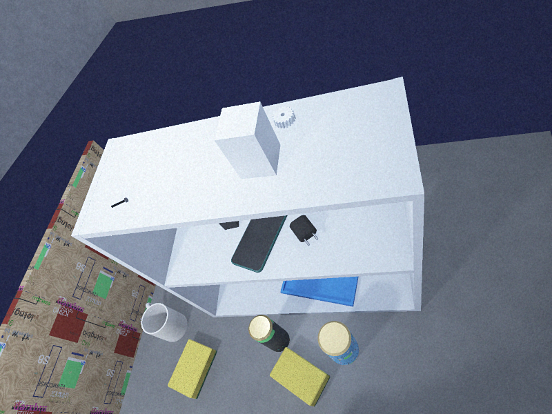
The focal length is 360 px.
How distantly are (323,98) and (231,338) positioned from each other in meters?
0.633

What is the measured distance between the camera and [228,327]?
91.5 cm

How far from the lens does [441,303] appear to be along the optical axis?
2.582 feet

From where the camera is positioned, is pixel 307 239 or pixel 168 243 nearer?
pixel 307 239

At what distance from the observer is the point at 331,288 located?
2.839ft

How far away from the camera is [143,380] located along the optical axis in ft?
3.001

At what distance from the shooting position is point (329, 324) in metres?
0.719

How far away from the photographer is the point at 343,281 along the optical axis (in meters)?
0.865

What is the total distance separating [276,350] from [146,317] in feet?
1.122

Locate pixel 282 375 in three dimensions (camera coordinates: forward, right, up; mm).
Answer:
(777, 14, -360)

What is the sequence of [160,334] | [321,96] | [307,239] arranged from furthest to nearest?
[160,334] → [307,239] → [321,96]

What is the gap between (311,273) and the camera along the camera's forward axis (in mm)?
651

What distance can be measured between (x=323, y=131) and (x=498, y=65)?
223.9cm

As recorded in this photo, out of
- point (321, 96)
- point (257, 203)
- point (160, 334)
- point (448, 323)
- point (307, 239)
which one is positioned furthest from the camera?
point (160, 334)

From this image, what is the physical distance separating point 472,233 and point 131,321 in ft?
3.674

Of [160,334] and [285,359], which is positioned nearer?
[285,359]

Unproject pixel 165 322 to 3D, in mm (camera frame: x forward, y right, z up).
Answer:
(872, -265, -278)

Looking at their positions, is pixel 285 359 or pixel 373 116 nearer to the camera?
pixel 373 116

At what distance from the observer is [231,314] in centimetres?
91.6

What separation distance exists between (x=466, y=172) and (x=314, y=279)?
0.472 metres

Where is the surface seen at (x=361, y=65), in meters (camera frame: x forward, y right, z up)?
(2.563, 0.603, 0.998)

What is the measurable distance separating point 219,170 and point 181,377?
57.9cm

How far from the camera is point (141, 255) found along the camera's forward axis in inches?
26.94
